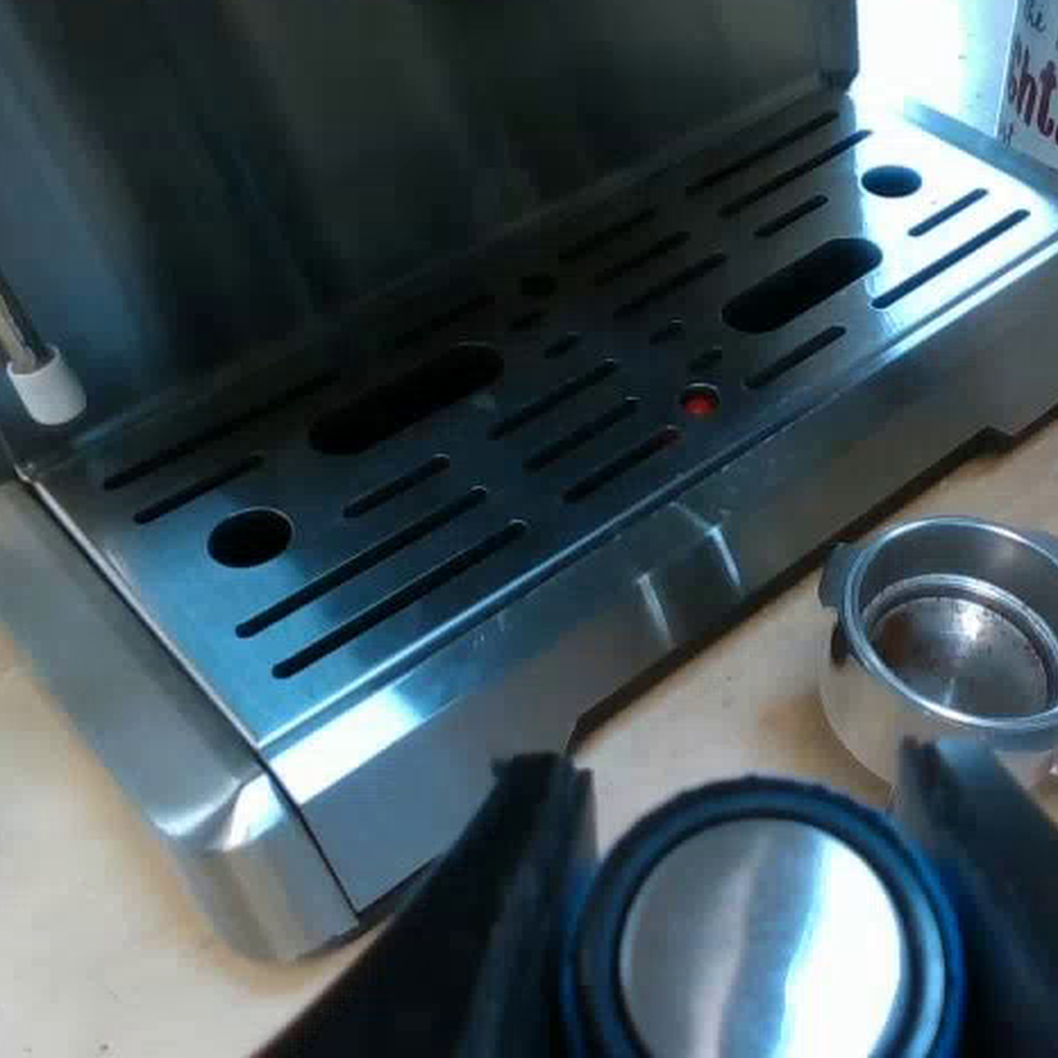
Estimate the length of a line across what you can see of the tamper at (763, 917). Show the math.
True size: about 2.5 cm
Edge pixels: (577, 917), (954, 917)
Apparent size = 954 - 577 = 377 px
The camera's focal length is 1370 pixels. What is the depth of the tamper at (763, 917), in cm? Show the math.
Distance from the camera = focal length * true size / apparent size = 1370 * 2.5 / 377 = 9.1 cm
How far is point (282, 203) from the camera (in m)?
0.351
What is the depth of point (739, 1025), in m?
0.085
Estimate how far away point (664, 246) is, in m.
0.405
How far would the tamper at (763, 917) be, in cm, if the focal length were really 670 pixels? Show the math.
Distance from the camera = focal length * true size / apparent size = 670 * 2.5 / 377 = 4.4 cm
